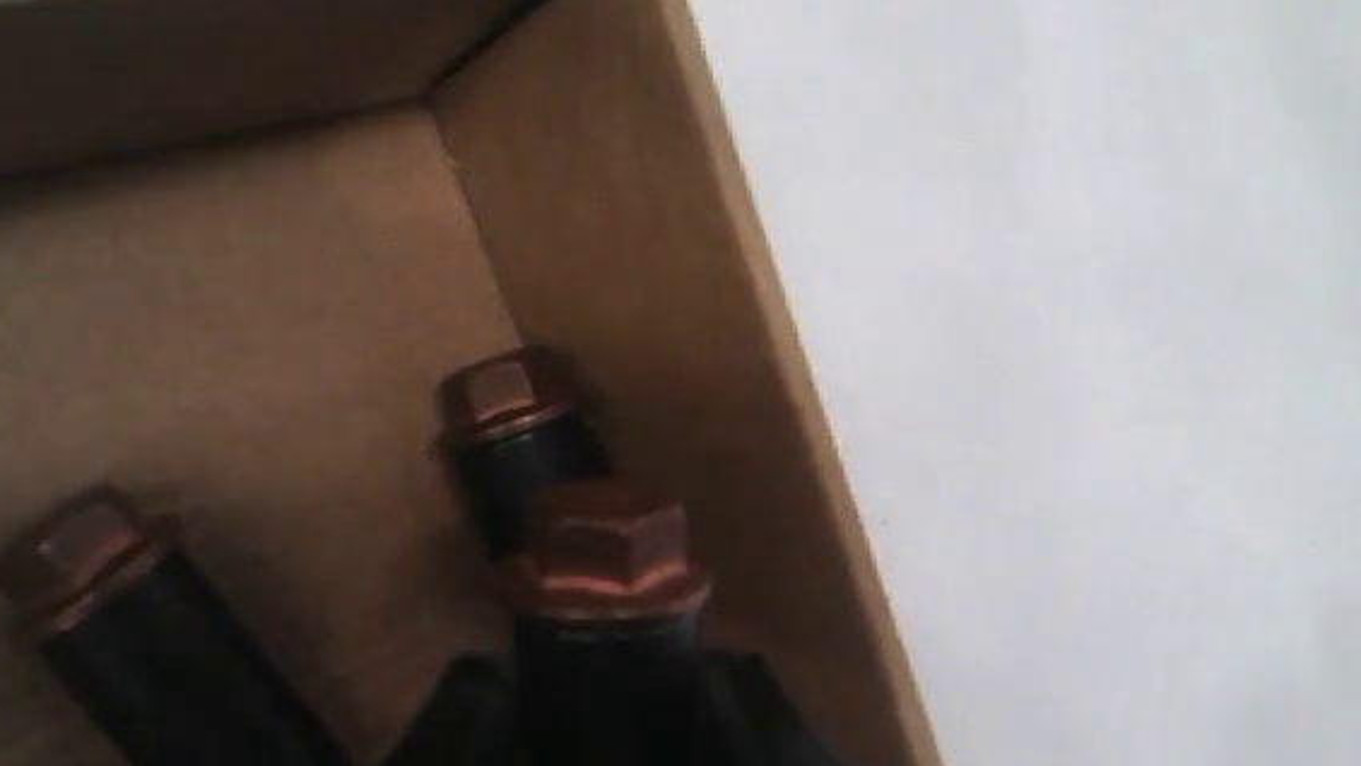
(1) Relative to the copper-coloured hexagon-head bolt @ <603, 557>, is the box @ <169, 230> on the left or the right in the image?
Solution: left
(2) Is the copper-coloured hexagon-head bolt narrow enough to fit between fingers with a 2.5 cm opening? True or false?
Solution: true
(3) From what you can see on screen, is the box @ <169, 230> up or down from the copper-coloured hexagon-head bolt?
Solution: up
